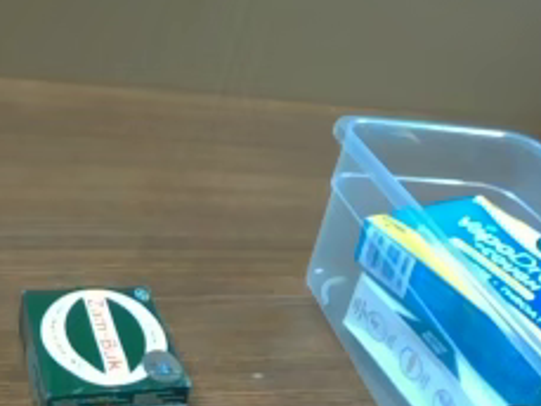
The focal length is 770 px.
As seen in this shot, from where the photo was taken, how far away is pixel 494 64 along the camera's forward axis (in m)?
0.73

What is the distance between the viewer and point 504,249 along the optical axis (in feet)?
1.25

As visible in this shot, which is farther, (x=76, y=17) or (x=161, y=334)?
(x=76, y=17)

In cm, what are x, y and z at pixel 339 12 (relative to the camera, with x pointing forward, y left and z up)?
(64.9, -5.4, 15.7)

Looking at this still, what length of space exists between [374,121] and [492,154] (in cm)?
8.1

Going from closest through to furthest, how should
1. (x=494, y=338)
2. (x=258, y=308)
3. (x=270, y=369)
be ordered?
1. (x=494, y=338)
2. (x=270, y=369)
3. (x=258, y=308)

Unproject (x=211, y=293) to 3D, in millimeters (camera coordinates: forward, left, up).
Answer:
(415, 33, -49)

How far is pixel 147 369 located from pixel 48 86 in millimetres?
337

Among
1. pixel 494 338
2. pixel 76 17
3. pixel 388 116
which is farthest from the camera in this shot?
pixel 388 116

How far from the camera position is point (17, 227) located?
0.42 meters

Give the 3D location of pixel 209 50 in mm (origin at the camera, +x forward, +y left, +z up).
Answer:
(628, 52, 125)

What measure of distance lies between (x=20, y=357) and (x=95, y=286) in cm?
6.7

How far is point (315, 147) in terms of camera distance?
1.995ft

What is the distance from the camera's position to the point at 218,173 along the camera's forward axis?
534 mm

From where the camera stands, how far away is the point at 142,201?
478 millimetres

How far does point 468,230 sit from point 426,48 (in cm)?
34.6

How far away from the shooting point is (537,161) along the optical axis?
0.45 metres

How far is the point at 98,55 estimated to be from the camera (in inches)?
23.49

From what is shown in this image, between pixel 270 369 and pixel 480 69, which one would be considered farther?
pixel 480 69

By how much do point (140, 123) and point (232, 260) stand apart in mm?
172

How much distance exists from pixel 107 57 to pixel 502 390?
15.80 inches

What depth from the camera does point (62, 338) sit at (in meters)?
0.32

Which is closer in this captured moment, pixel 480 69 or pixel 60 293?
pixel 60 293
